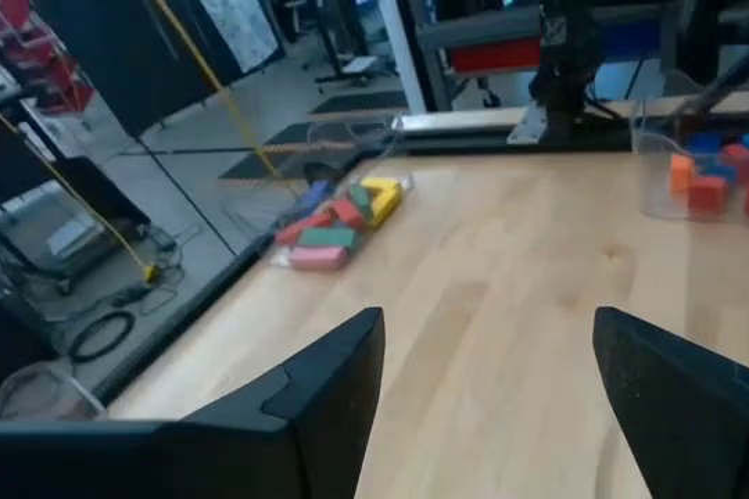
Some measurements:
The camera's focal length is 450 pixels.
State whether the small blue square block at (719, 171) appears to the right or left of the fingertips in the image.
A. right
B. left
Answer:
A
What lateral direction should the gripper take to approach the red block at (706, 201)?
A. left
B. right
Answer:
B
